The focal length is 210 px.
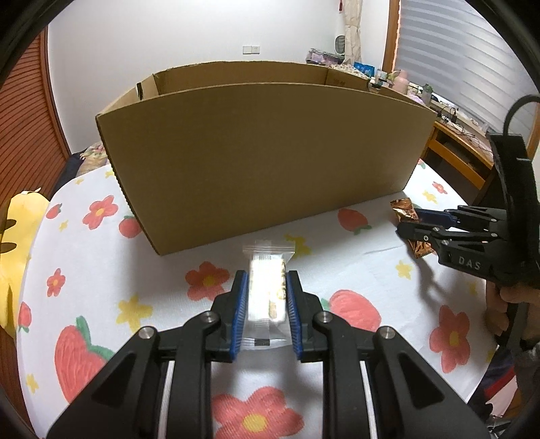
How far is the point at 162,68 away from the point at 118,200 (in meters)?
1.848

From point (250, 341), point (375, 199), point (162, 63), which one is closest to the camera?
point (250, 341)

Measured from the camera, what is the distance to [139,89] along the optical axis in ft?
0.475

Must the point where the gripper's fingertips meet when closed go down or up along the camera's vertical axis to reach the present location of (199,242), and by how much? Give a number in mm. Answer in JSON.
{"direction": "up", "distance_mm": 20}

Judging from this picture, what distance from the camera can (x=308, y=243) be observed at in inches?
6.93

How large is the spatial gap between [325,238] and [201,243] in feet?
0.354

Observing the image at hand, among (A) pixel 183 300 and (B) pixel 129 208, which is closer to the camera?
(A) pixel 183 300

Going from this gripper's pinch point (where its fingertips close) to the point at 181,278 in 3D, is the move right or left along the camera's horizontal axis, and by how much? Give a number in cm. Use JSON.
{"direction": "left", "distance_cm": 6.6}

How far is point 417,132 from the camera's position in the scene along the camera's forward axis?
16.1cm

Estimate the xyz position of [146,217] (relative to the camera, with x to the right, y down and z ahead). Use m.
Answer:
(-0.082, -0.005, 0.123)

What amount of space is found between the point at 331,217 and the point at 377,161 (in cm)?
7.2

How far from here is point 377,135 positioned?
14.5 cm

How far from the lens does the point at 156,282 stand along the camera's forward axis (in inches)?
5.54

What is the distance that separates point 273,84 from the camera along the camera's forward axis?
0.089 metres

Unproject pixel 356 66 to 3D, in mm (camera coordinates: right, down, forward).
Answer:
(840, -1500, 1422)

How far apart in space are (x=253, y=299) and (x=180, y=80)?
0.306m

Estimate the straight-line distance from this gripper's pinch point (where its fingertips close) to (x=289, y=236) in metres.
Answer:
0.058

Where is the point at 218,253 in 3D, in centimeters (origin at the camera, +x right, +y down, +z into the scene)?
(-4.0, 2.4, 16.4)

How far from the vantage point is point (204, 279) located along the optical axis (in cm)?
14.7

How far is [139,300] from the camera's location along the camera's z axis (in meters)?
0.129

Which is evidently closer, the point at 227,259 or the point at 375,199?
the point at 227,259

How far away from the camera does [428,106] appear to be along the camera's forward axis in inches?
40.10

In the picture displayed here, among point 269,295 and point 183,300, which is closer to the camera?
point 269,295

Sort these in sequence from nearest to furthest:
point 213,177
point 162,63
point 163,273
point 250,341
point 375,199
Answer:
1. point 250,341
2. point 213,177
3. point 163,273
4. point 375,199
5. point 162,63

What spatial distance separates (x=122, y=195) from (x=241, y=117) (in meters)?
0.198

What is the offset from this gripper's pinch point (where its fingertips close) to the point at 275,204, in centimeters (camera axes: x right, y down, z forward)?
(0.6, -5.0, 3.3)

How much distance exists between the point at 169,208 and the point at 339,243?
0.141 metres
